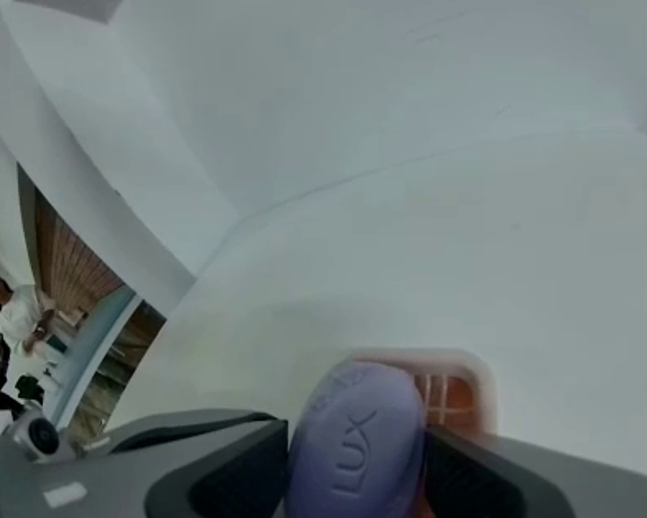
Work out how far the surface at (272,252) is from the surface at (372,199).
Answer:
Roughly 16.3cm.
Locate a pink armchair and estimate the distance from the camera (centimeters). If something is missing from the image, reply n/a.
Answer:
n/a
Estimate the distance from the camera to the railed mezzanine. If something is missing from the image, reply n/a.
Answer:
n/a
